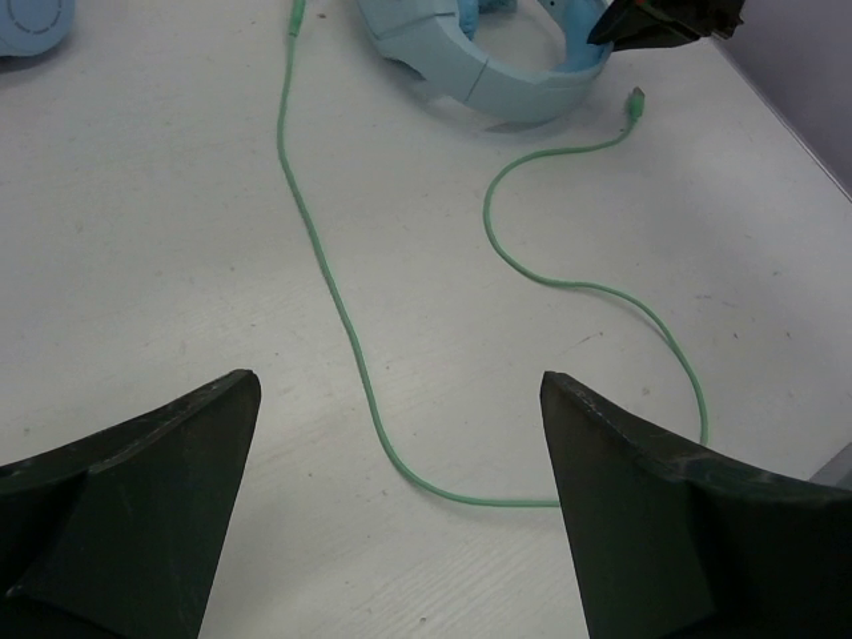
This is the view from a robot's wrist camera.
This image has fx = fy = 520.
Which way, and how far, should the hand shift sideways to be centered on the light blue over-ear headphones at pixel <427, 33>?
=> That's 1.1 centimetres to the right.
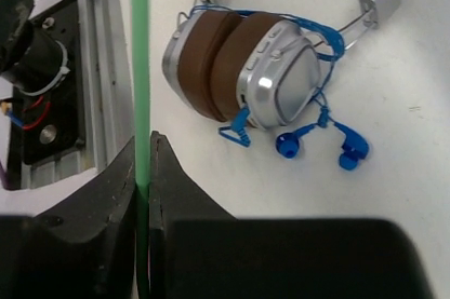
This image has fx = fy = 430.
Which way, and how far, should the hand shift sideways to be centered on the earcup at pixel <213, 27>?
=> That's 3.7 centimetres to the right.
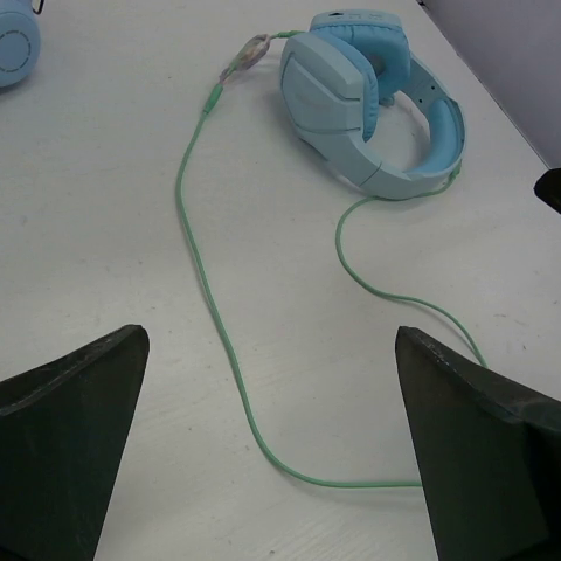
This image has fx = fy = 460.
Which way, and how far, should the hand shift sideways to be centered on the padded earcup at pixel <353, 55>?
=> That's 6.4 centimetres to the right.
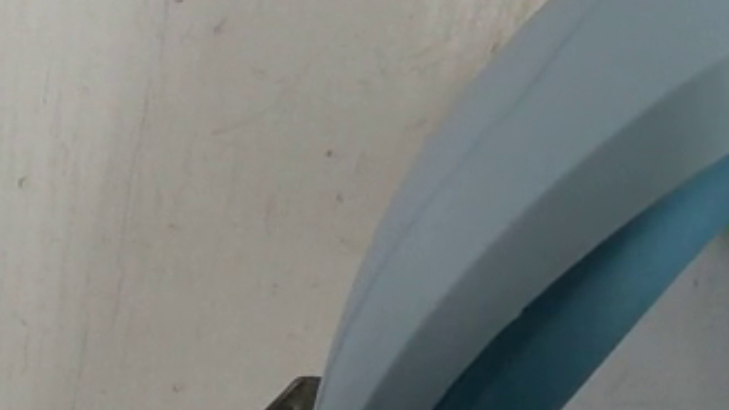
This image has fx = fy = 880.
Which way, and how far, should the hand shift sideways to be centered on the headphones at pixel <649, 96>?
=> That's 2.6 centimetres to the right.
